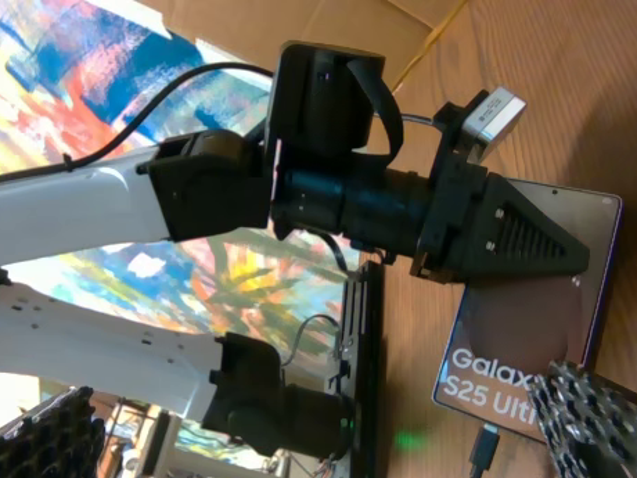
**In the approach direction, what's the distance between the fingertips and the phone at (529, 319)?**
16 cm.

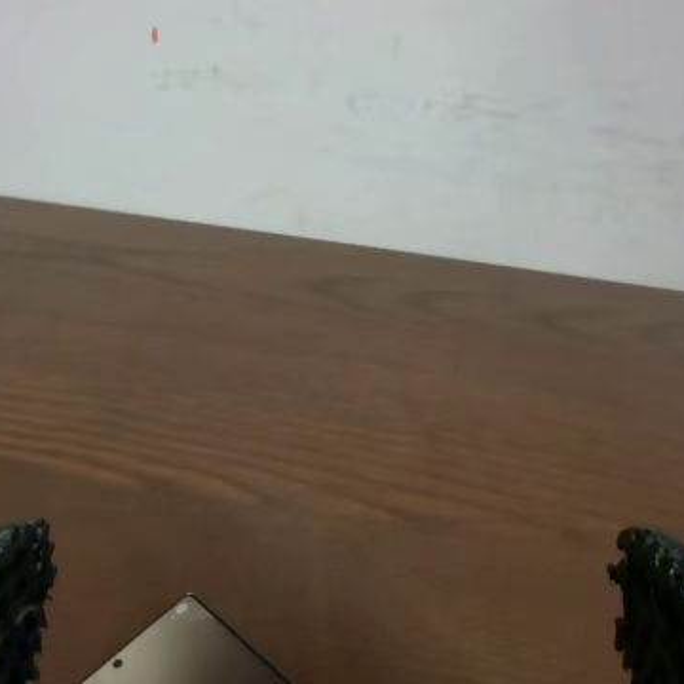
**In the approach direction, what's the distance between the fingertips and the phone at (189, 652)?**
10 cm.

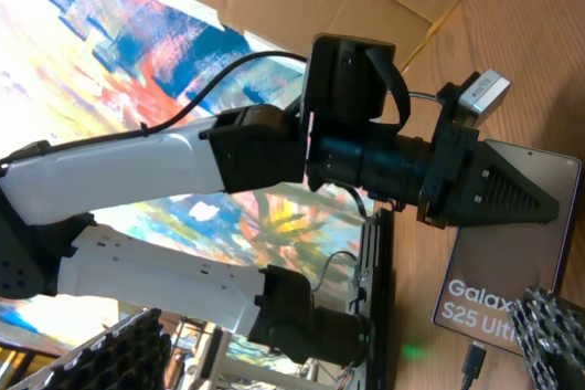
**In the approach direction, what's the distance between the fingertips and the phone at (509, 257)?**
16 cm.

